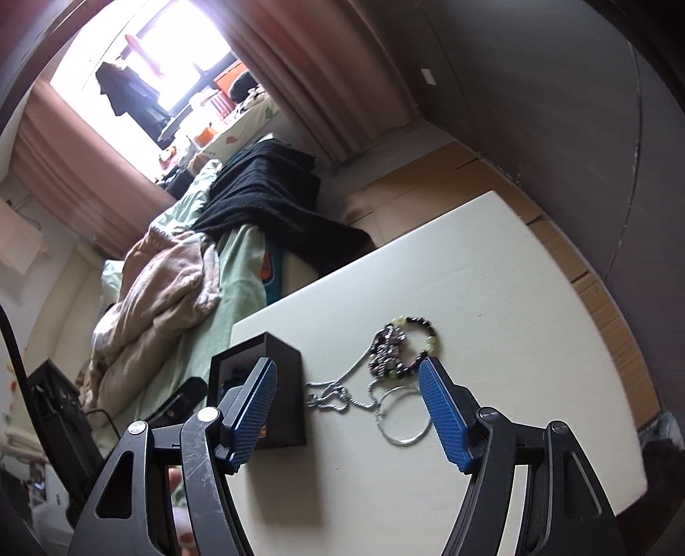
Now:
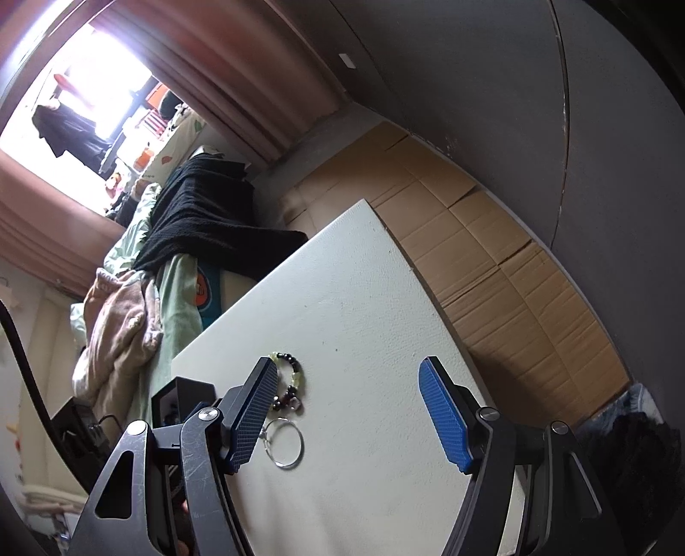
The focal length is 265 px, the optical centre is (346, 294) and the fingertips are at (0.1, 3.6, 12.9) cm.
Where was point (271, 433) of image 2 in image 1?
[388, 405]
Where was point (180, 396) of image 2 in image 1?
[267, 354]
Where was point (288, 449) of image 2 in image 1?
[410, 423]
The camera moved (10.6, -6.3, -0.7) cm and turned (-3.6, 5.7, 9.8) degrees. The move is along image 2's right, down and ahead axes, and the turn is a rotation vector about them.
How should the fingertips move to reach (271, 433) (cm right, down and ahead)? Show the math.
In image 1: (388, 405)
Lens distortion: too large to triangulate
Depth by eye: about 23.4 cm
Right of the camera: about -7.6 cm
Down from the camera: about 14.2 cm
From the fingertips = (right, down, depth) - fingertips = (-7.6, 14.2, 23.4) - (0.1, 3.6, 12.9) = (-7.7, 10.6, 10.5) cm
Between the fingers? no
